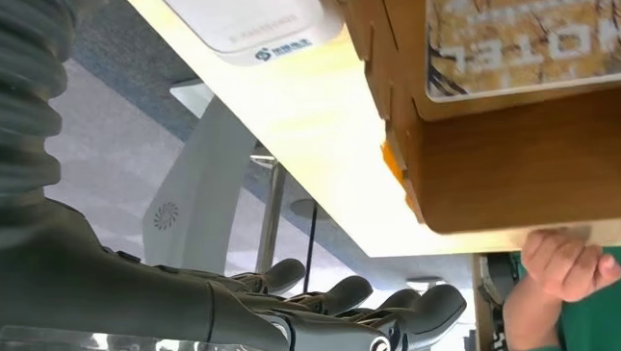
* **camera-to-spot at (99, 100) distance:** 68 inches.
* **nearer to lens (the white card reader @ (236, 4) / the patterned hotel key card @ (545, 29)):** The patterned hotel key card.
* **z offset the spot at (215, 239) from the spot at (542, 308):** 25 inches.
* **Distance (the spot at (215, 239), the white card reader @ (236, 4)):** 45 inches.
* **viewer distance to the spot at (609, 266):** 18 inches.
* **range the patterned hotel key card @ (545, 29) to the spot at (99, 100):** 74 inches.
